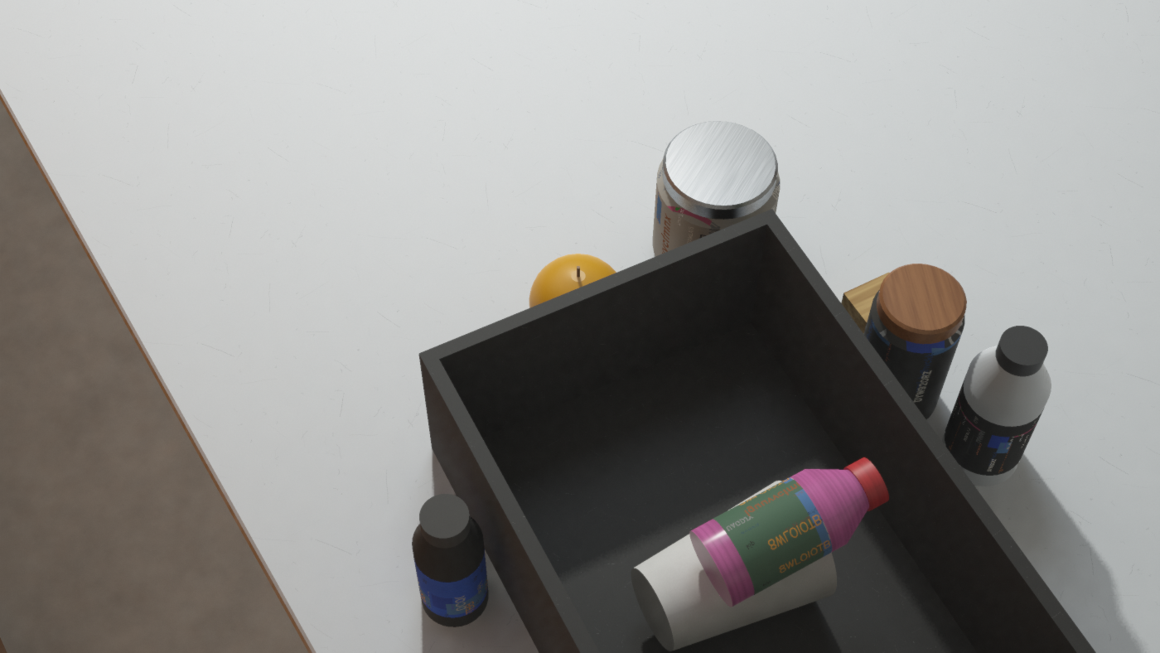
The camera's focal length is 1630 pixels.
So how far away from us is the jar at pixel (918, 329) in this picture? 104.0 centimeters
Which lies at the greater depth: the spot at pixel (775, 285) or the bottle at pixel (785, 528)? the spot at pixel (775, 285)
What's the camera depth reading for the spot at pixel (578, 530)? 109.1 centimeters
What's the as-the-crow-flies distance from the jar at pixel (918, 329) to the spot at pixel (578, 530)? 26.1 centimeters
